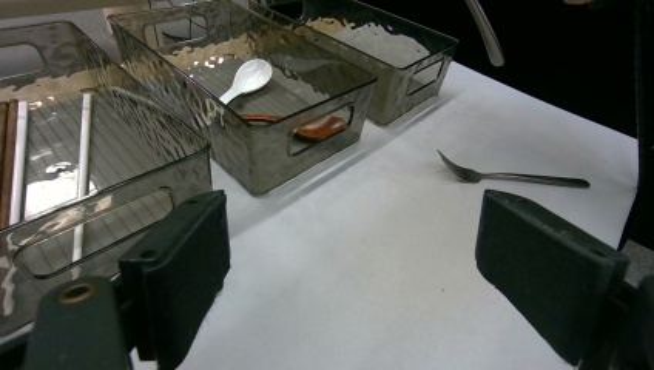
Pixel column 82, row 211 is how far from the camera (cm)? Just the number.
18.2
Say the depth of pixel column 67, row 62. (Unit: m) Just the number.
0.354
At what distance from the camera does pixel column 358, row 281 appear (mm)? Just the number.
254
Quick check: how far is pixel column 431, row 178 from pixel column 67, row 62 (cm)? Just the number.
40.6
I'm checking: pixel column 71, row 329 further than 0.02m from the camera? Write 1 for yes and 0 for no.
1
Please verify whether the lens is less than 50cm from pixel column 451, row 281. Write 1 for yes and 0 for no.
1
